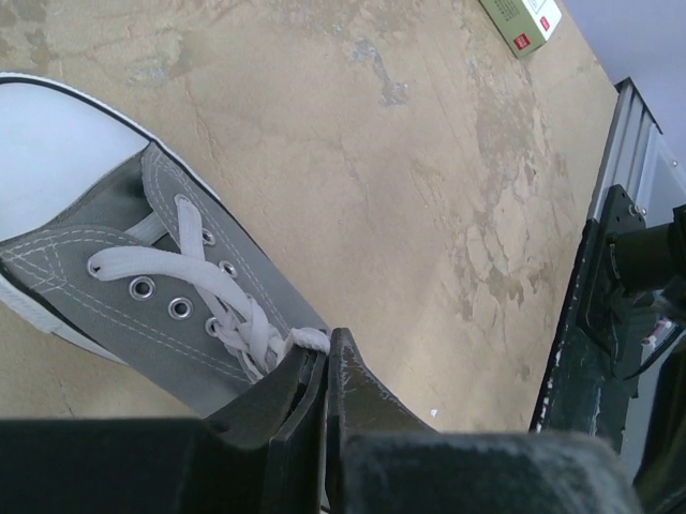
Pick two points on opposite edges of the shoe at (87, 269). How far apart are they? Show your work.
Real size ≈ 8.7 cm
Edges: (35, 326), (185, 165)
Size in the image = √((185 − 35)² + (326 − 165)²) = 220 px
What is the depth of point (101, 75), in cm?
22.0
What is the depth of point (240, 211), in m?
0.249
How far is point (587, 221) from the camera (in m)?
0.490
